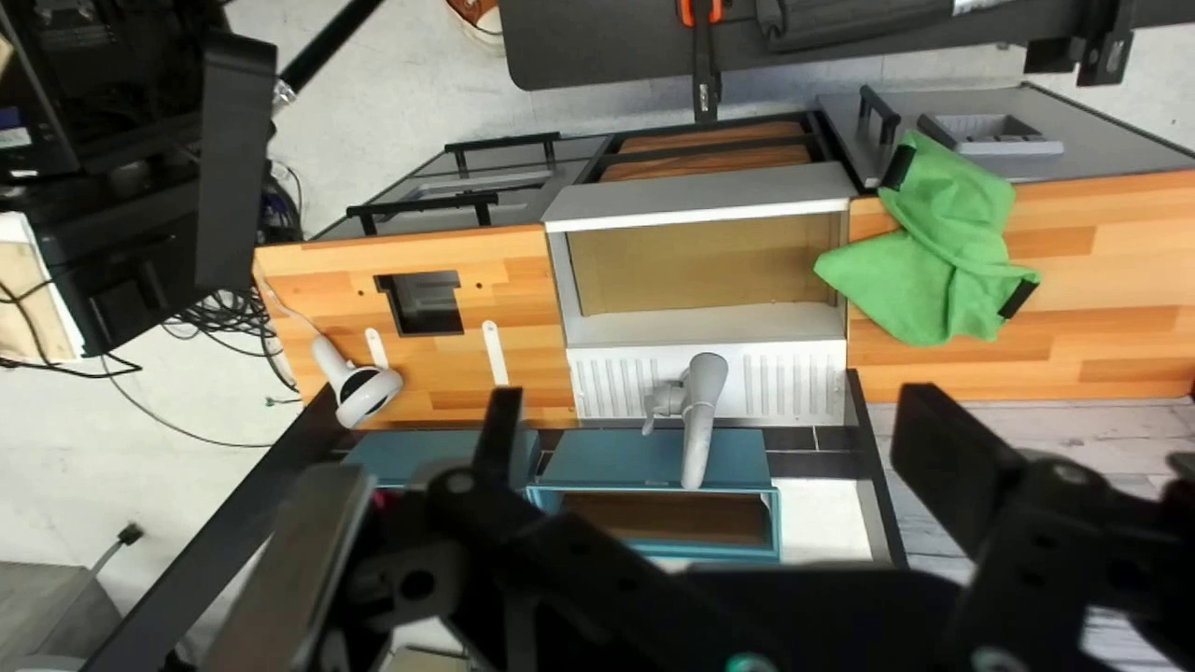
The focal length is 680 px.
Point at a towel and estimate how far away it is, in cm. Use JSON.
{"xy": [963, 242], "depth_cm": 67.6}
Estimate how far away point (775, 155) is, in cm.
99.7
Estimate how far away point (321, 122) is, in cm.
144.8
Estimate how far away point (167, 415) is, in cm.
195.8
